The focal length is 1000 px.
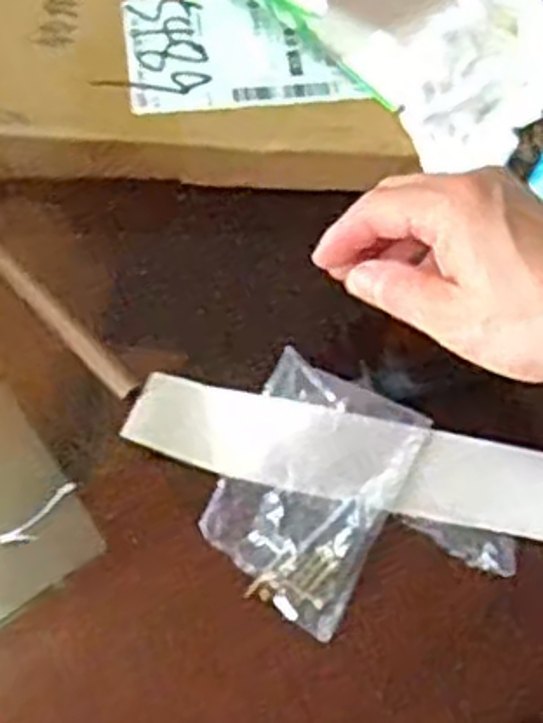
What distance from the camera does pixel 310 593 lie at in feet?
1.399

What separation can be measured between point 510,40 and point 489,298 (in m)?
0.189

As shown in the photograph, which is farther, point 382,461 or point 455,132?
point 455,132

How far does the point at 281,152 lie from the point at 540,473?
0.658ft

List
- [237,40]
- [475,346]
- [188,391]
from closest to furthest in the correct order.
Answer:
[475,346]
[188,391]
[237,40]

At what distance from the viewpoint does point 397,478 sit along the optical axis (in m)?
0.445

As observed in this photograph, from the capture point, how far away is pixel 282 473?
44.1 cm

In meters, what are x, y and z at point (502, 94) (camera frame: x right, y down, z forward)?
(0.115, -0.133, 0.492)

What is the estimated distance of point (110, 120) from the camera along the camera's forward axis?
1.603ft

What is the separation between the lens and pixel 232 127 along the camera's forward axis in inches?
19.56

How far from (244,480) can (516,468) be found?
121mm

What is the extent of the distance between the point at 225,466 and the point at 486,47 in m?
0.249

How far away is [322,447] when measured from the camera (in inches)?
17.34

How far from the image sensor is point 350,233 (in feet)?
1.382

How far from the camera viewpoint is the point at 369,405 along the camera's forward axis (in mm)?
446

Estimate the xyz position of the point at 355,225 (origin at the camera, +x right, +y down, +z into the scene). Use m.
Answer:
(0.036, -0.058, 0.418)

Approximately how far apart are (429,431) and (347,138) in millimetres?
154

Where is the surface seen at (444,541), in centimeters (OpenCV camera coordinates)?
(7.6, 7.8, 44.1)

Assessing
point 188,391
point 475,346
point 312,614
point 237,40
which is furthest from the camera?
point 237,40

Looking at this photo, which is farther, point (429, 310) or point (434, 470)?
point (434, 470)

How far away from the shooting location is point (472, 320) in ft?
1.249

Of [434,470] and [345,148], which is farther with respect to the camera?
[345,148]

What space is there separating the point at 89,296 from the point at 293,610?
471mm
